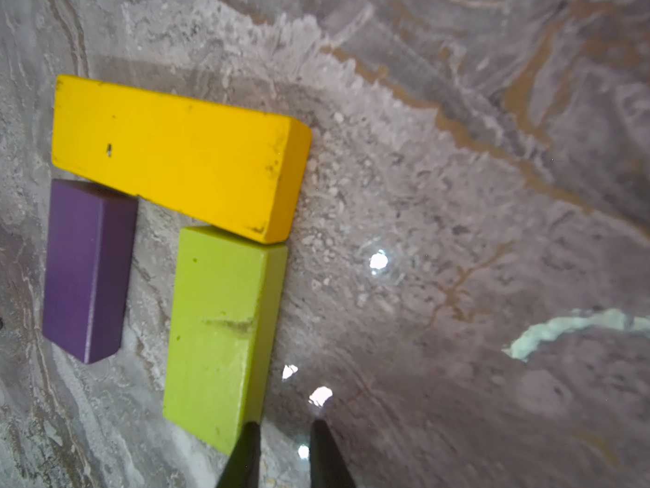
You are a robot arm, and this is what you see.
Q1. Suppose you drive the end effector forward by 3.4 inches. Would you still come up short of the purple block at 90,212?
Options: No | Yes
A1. No

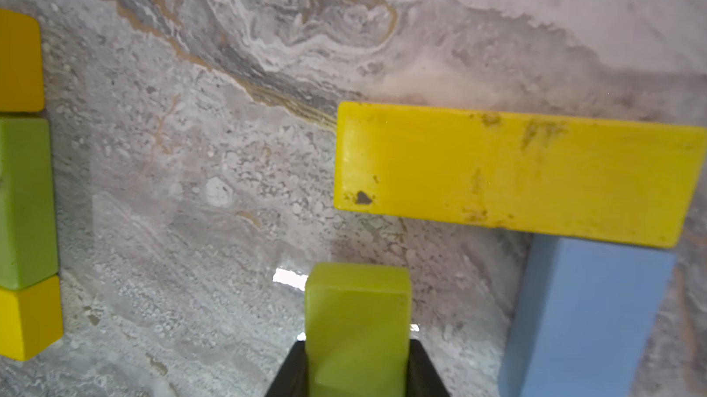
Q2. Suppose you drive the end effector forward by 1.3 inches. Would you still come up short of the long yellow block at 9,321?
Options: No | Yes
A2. No

